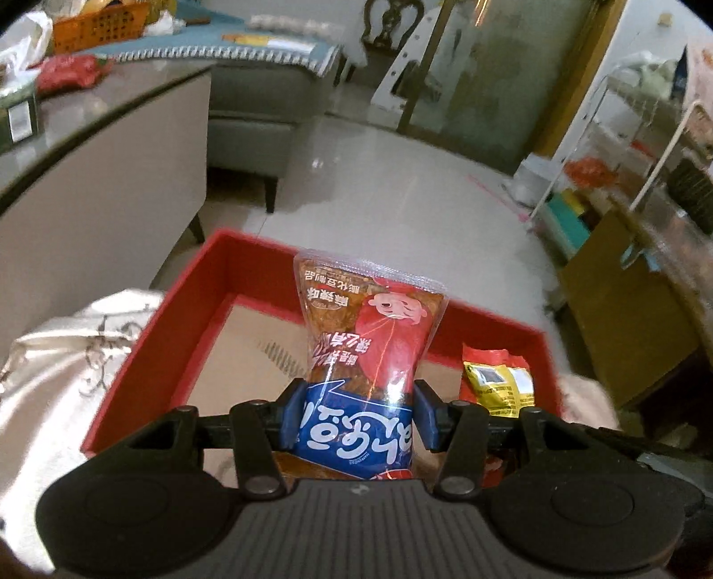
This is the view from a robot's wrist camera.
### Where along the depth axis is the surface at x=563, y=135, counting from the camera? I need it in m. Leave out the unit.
1.183

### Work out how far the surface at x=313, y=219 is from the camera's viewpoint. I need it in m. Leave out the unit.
0.824

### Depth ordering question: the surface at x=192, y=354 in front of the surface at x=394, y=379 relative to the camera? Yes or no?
No.

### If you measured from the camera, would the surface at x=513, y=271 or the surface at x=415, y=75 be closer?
surface at x=513, y=271

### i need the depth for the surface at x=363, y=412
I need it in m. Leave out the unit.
0.124

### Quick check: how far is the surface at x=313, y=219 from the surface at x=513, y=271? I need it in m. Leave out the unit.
0.612

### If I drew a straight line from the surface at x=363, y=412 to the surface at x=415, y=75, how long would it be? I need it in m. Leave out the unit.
1.692

